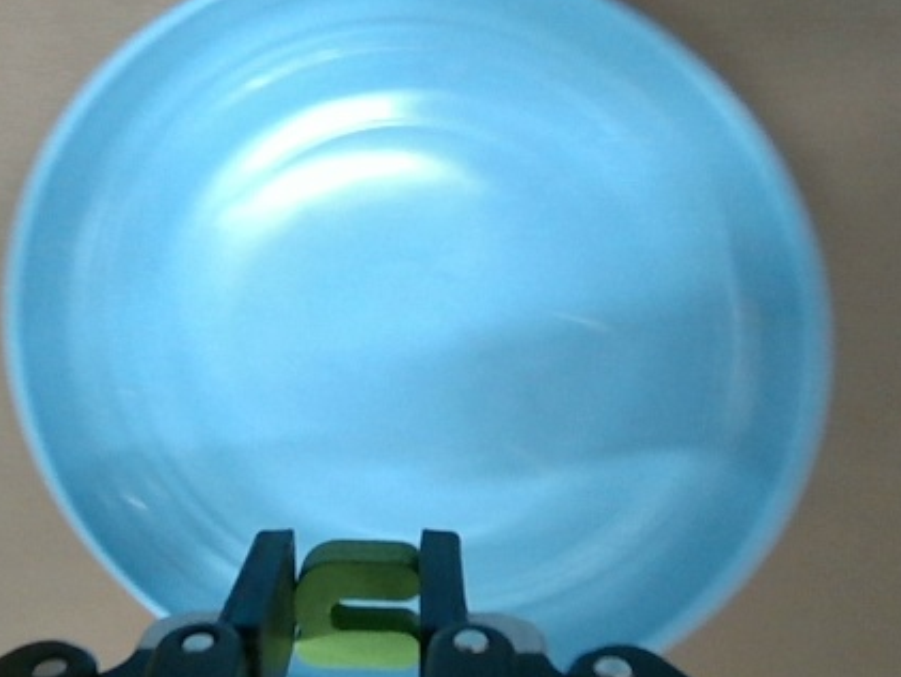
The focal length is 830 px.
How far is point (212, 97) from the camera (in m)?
0.204
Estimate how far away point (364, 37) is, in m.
0.196
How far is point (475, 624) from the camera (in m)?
0.121
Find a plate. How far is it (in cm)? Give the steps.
Location: (402, 244)
Opposite edges: (13, 243), (829, 346)
Size in pixels = sqrt((829 - 13)^2 + (346 - 243)^2) = 822 px
Physical size ≈ 19.4 cm
Distance = focal length * physical size / size in pixels = 830 * 19.4 / 822 = 19.6 cm
